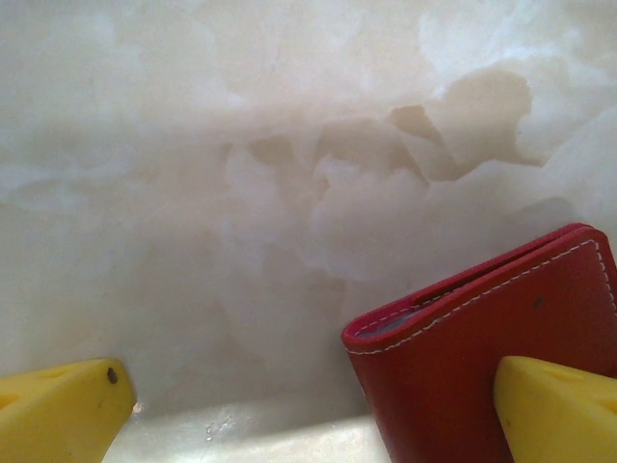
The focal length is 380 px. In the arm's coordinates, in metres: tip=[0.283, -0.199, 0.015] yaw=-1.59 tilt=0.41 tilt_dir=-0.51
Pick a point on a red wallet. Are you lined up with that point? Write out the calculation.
Red wallet: pixel (425, 352)
Spot straight below the gripper: (301, 364)
Offset right in the picture: about 0.025 m
Offset up in the picture: about 0.008 m
Picture right, in the arm's axes = (cos(yaw), sin(yaw)) = (cos(-1.59), sin(-1.59)) = (-0.019, -1.000)
Picture up, in the arm's axes = (-sin(yaw), cos(yaw)) = (1.000, -0.019)
Move = offset right * picture right + offset up * picture up = 0.025 * (-0.019, -1.000) + 0.008 * (1.000, -0.019) = (0.008, -0.025) m
Goal = tip + move = (0.283, -0.199) + (0.008, -0.025) = (0.291, -0.224) m
Distance to move = sqrt(0.008^2 + (-0.025)^2) = 0.026 m
Lined up (within 0.02 m)? 0.026 >= 0.02, so no
